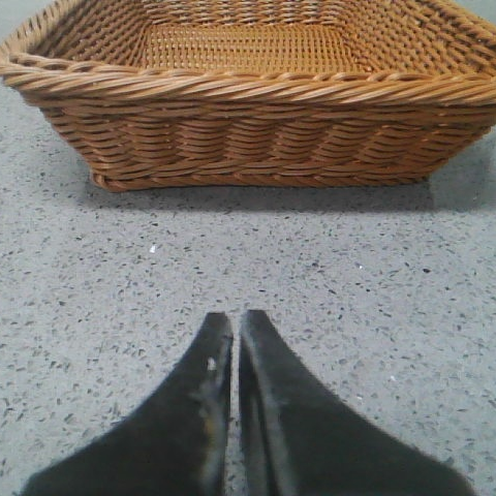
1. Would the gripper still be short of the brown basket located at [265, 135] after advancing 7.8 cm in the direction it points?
yes
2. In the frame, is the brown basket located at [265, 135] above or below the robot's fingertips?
above
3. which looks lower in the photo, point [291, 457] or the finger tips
point [291, 457]
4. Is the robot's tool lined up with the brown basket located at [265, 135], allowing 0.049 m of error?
yes
